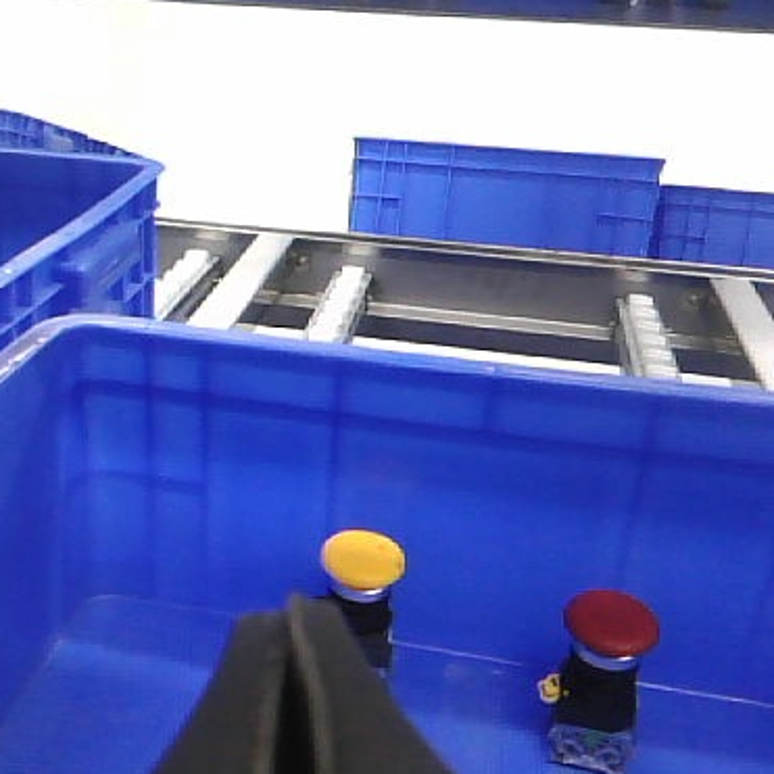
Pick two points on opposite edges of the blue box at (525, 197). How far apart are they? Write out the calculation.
True size ≈ 35.0 cm
Opposite edges: (355, 184), (654, 208)
Apparent size = √((654 - 355)² + (208 - 184)²) = 300 px
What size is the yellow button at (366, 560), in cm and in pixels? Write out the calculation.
True size ≈ 3.5 cm
Opposite edges: (322, 560), (403, 560)
Apparent size = 403 - 322 = 81 px
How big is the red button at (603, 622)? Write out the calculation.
True size ≈ 3.6 cm
Opposite edges: (566, 622), (658, 622)
Apparent size = 658 - 566 = 92 px
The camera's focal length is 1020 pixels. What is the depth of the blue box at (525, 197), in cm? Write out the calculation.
Distance = focal length · true size / apparent size = 1020 · 35.0 / 300 = 119.0 cm
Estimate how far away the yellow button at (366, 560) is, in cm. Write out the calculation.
Distance = focal length · true size / apparent size = 1020 · 3.5 / 81 = 44.1 cm
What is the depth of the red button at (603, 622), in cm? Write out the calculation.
Distance = focal length · true size / apparent size = 1020 · 3.6 / 92 = 39.9 cm
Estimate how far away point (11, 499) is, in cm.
43.1
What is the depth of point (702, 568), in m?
0.449
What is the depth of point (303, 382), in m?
0.454
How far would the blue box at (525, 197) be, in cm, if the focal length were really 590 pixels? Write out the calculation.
Distance = focal length · true size / apparent size = 590 · 35.0 / 300 = 68.8 cm
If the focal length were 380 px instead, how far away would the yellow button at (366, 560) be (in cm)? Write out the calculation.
Distance = focal length · true size / apparent size = 380 · 3.5 / 81 = 16.4 cm
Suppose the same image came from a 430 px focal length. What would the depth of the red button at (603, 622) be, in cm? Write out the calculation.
Distance = focal length · true size / apparent size = 430 · 3.6 / 92 = 16.8 cm
